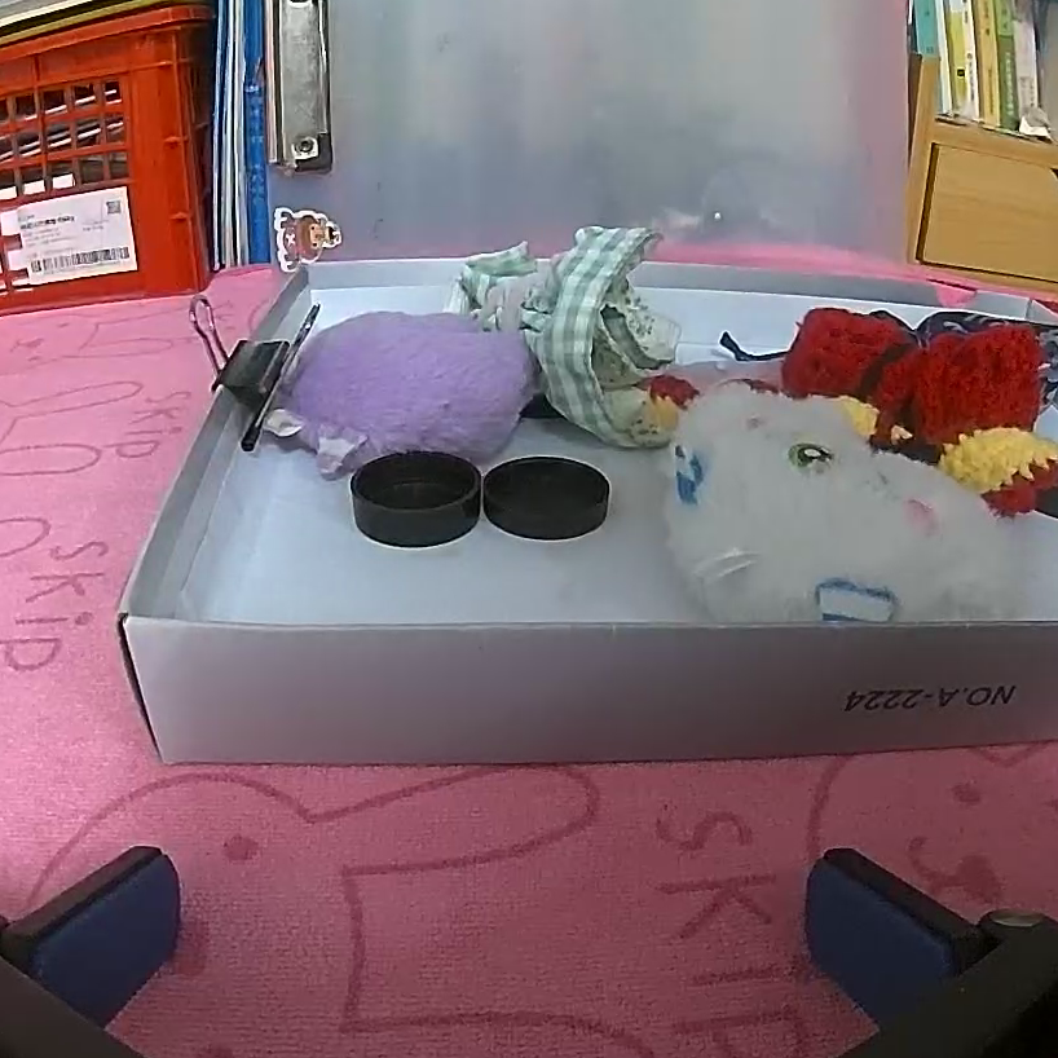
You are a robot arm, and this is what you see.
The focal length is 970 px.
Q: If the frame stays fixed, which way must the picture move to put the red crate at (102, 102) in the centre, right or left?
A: right
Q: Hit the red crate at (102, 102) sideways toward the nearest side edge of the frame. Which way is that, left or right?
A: left
